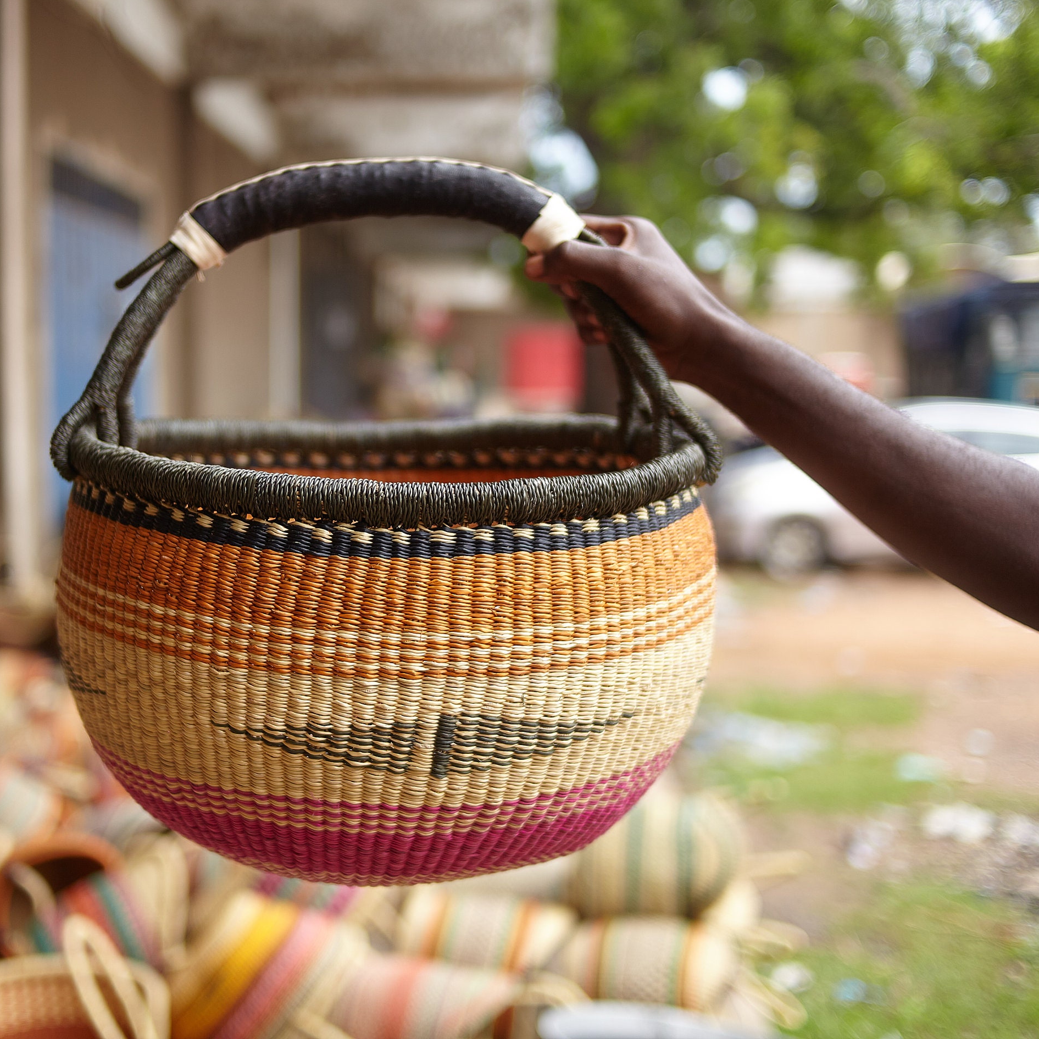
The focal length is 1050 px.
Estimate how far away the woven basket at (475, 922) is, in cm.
200.6
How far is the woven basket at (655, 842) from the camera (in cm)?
223.8
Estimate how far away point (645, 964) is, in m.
1.899
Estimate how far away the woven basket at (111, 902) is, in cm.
191.0
